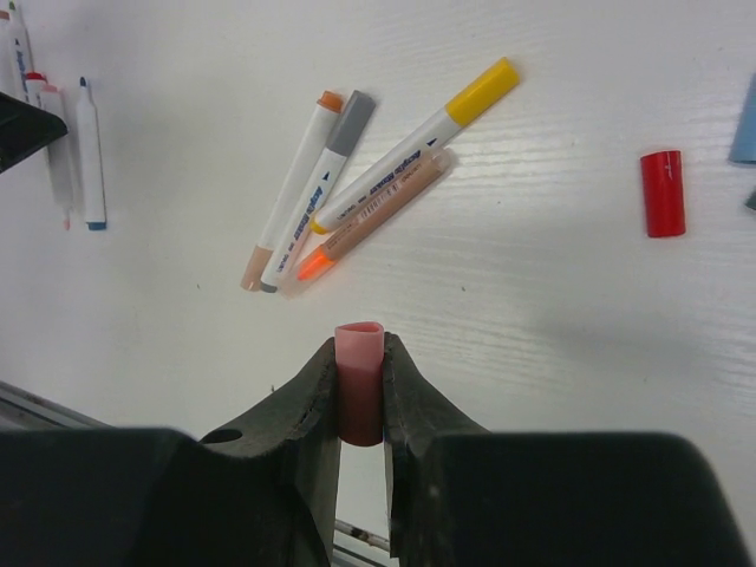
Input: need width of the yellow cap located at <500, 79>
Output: ~1.2 cm
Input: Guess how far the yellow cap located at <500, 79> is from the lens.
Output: ~18.9 cm
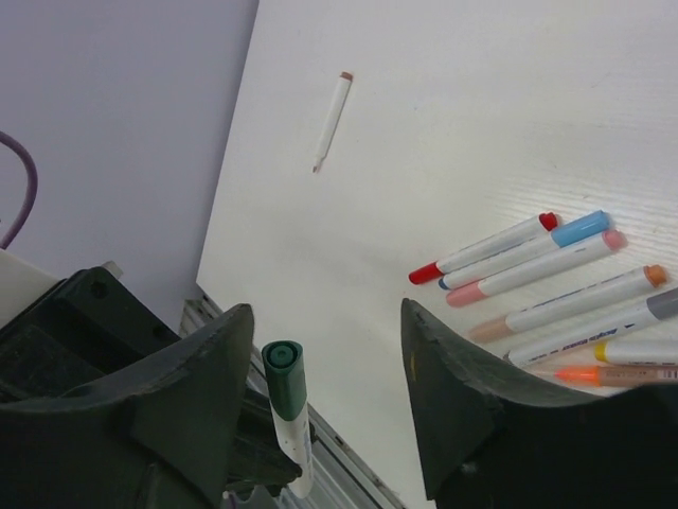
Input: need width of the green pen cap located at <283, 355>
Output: ~1.1 cm
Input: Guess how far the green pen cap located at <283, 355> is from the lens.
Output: ~12.5 cm
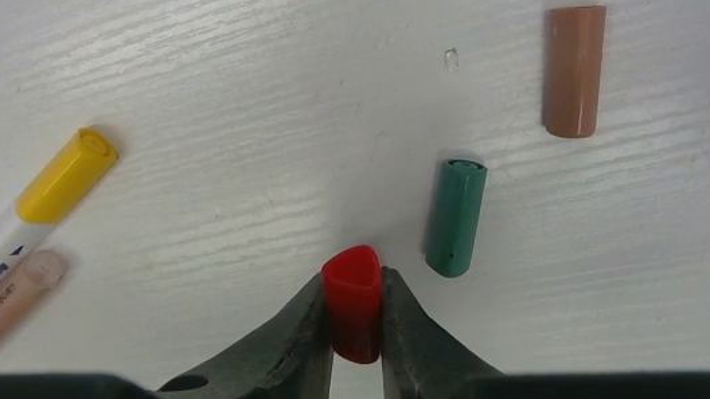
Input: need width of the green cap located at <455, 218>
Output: ~1.2 cm
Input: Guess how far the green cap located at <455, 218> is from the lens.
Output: ~14.2 cm
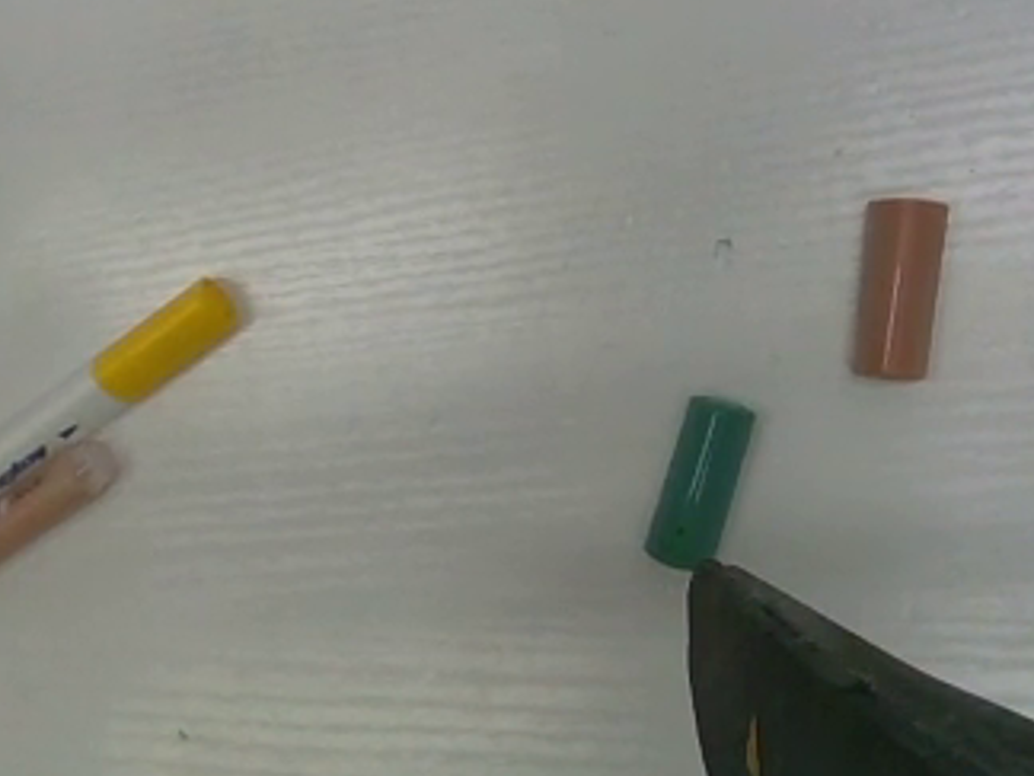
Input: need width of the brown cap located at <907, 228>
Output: ~1.2 cm
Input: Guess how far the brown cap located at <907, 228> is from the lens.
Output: ~20.9 cm
